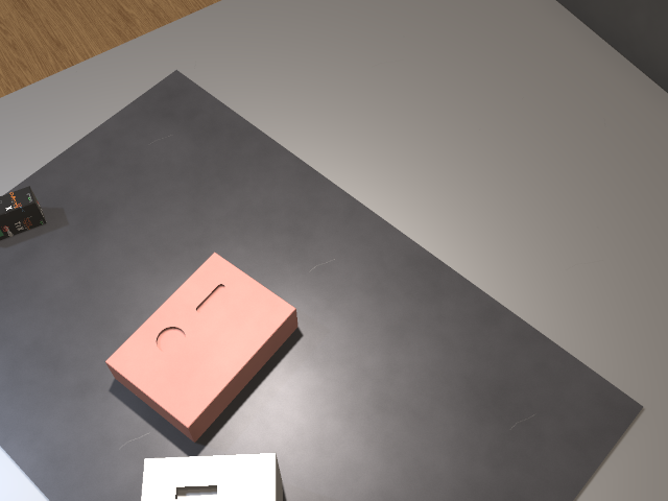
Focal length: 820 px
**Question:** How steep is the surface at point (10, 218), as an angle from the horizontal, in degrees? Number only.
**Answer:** 90

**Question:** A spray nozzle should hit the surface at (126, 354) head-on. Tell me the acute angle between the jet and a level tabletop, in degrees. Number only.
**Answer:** 90

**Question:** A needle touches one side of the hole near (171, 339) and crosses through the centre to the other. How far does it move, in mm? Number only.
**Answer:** 22

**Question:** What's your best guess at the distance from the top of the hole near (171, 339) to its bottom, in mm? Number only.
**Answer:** 3

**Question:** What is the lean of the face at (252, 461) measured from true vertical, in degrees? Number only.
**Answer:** 90

